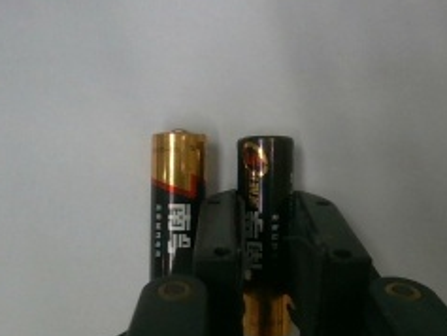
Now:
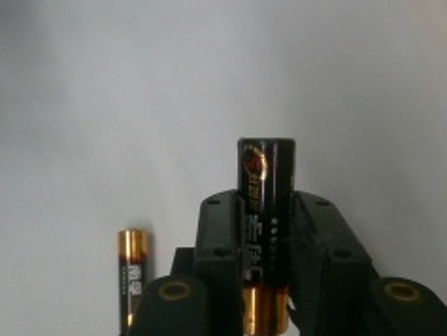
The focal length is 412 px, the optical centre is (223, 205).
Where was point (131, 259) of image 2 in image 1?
[176, 188]
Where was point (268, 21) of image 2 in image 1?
out of view
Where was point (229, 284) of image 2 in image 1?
on the gripper
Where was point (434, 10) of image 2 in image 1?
out of view
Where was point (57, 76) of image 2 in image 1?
out of view
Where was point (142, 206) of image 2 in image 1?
[198, 88]
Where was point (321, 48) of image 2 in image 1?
out of view
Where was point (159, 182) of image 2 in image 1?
[233, 43]
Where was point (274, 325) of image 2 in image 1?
on the gripper
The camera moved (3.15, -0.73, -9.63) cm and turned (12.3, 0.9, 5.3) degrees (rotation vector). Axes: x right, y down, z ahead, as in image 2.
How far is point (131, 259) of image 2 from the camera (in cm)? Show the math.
Same point in image 1: (176, 188)
Lens distortion: small
Corrected for the turn = (176, 188) rotated by (-12.3, -0.9, -5.3) degrees = (171, 282)
Shift in x = 171 - 131 = 40 px
Pixels from centre = 171 - 223 = -52 px
Depth = (focal length * move right - pixels from centre * move ahead) / shift = (412 * 3.15 - (-52) * (-9.63)) / 40 = (1297.8 - 500.76) / 40 = 797.04 / 40 = 19.9 cm
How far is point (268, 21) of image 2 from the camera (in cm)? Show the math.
Same point in image 1: out of view, so can't triangulate
Depth by eye: about 22.8 cm
